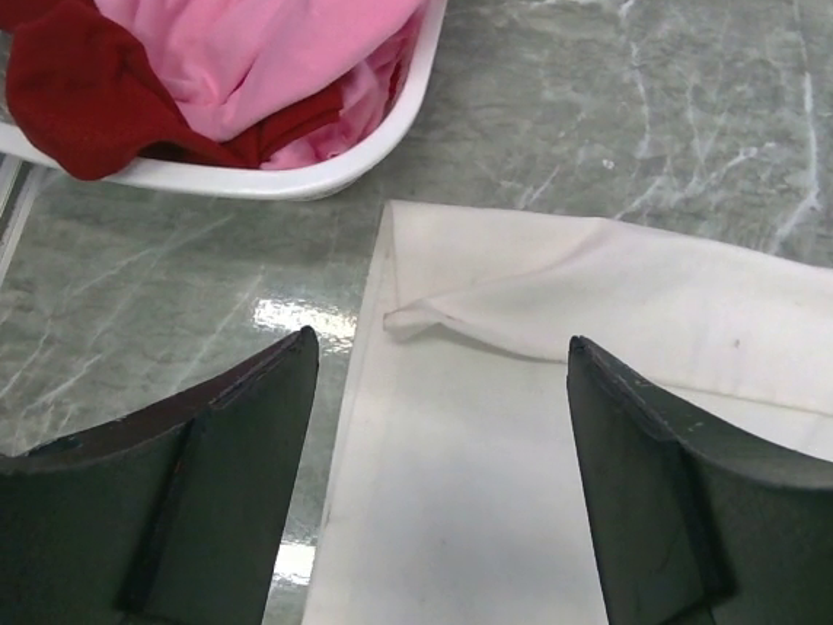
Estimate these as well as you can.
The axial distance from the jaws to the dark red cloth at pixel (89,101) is 114 millimeters.
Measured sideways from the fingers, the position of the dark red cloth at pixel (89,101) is 145 millimeters to the left.
